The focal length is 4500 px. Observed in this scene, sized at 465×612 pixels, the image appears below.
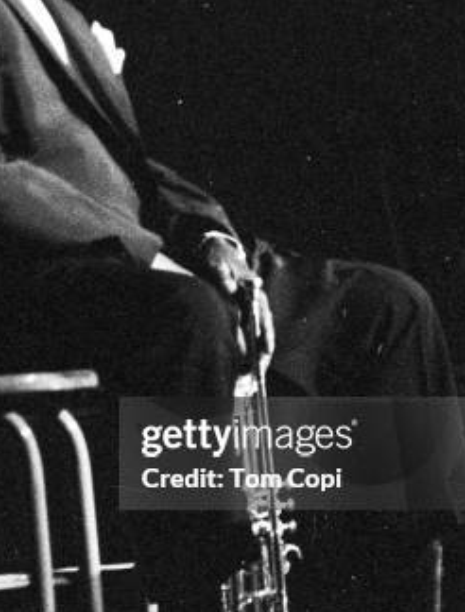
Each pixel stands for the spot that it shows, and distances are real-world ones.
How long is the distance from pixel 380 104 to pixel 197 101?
1.37 meters

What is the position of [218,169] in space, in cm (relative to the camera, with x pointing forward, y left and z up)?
(807, 3, 25)

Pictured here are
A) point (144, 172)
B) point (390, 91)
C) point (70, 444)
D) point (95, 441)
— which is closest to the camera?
point (70, 444)

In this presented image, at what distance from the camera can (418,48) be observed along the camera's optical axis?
248 inches

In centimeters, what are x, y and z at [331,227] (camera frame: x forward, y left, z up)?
(805, -18, 14)

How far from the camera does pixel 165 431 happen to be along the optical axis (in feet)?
14.9

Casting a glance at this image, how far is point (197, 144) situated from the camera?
8.08m

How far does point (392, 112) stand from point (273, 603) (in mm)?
1479

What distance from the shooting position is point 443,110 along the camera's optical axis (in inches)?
242

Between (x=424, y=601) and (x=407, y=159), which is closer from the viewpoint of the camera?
(x=424, y=601)

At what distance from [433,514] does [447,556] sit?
10.1ft

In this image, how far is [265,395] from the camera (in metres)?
4.84

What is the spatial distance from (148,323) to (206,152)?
11.4 feet

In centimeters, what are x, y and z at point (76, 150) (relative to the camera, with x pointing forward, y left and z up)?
(513, 18, 18)

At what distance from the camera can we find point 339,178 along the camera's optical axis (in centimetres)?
807

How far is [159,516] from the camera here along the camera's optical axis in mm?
4576

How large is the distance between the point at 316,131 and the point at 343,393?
9.66ft

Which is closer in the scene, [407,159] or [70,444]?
[70,444]

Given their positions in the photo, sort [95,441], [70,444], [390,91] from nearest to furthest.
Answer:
[70,444] < [390,91] < [95,441]

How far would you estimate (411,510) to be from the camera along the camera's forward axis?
4925mm

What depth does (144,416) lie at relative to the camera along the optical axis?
15.3 ft

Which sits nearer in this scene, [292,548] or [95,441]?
[292,548]

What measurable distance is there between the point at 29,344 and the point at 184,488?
1.04 feet
